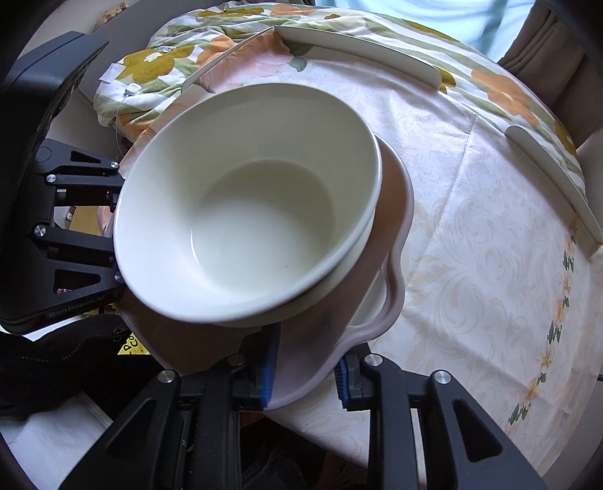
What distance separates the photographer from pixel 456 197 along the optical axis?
0.163 m

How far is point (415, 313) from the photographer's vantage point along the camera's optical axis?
0.147m

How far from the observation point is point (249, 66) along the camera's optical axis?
22.3 centimetres

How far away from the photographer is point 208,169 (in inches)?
4.87

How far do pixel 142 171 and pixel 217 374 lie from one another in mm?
105

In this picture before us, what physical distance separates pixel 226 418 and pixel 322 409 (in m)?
0.110

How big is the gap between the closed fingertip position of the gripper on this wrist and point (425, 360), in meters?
0.096

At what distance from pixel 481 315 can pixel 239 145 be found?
0.212 meters

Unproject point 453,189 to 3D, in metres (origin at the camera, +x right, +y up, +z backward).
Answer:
(0.132, 0.060, -0.164)

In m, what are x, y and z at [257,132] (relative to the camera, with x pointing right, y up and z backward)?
(-0.024, 0.068, -0.111)

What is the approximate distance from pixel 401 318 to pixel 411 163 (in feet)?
0.424

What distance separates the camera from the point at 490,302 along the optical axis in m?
0.141

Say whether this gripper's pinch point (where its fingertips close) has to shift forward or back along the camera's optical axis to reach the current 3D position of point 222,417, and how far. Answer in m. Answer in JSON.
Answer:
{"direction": "back", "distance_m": 0.077}

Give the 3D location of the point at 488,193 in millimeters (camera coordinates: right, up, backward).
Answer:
(177, 61, -160)

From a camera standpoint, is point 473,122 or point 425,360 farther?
point 473,122

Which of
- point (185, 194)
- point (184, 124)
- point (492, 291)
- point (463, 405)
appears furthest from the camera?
point (492, 291)

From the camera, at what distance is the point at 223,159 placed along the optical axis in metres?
0.123

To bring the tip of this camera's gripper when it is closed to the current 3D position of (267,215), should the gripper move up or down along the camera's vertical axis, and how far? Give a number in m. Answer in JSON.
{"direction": "up", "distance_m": 0.059}

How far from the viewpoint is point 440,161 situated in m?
0.171

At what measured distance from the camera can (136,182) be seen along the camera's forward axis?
0.093 metres

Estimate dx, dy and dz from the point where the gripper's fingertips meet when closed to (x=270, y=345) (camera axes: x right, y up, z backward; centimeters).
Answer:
(-1.4, 0.1, 4.2)

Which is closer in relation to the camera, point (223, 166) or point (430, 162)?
point (223, 166)

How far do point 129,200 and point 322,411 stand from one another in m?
0.177

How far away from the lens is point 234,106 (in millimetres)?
100

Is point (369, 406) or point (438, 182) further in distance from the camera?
point (438, 182)

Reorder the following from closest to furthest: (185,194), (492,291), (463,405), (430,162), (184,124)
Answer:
1. (463,405)
2. (184,124)
3. (185,194)
4. (492,291)
5. (430,162)

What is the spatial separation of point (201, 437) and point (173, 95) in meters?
0.772
